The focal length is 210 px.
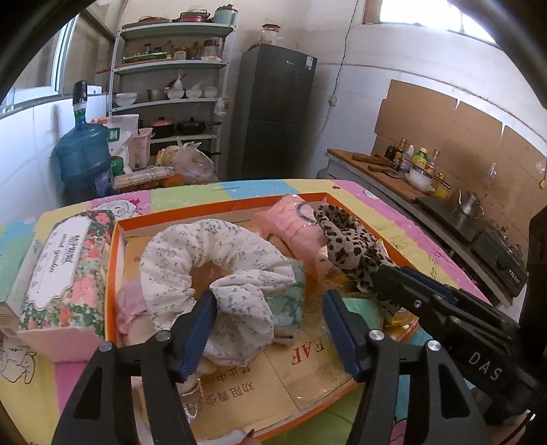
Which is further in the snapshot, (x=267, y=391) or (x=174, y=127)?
(x=174, y=127)

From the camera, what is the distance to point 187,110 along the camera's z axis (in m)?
1.59

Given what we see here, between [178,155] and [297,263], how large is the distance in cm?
97.4

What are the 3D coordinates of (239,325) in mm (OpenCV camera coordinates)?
(-17, 47, 107)

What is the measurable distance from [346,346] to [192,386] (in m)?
0.08

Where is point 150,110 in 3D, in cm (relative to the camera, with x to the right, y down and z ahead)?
(-108.8, -116.2, 140.0)

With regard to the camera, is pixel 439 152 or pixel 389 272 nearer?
pixel 389 272

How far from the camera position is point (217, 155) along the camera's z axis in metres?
1.79

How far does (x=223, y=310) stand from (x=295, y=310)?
0.202ft

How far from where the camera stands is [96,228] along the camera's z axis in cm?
14.2

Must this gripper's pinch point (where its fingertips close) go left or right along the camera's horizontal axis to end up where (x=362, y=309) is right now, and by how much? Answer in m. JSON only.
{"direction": "right", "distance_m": 0.069}

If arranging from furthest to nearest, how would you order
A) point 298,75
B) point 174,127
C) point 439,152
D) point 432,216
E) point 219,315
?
point 174,127 > point 298,75 > point 439,152 > point 432,216 > point 219,315

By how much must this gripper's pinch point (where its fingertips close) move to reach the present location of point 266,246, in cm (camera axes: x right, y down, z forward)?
(-0.3, -3.0, 1.0)

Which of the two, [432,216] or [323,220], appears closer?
[323,220]

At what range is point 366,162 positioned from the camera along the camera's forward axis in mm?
997

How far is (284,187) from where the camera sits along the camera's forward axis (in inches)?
15.51

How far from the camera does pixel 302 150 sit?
2054 mm

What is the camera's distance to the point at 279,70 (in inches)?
50.93

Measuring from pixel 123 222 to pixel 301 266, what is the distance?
19.3cm

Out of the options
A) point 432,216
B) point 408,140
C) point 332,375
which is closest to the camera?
point 332,375

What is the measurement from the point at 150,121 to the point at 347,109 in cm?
174.9

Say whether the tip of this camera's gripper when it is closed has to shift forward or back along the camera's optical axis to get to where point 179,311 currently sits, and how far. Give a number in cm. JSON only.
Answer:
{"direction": "back", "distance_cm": 2.8}

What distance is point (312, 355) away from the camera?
0.478ft

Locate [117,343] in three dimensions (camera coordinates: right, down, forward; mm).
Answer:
(-107, 72, 103)

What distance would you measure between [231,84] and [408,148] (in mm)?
1666

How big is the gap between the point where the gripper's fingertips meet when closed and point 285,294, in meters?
0.02

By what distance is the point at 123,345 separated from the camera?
0.11m
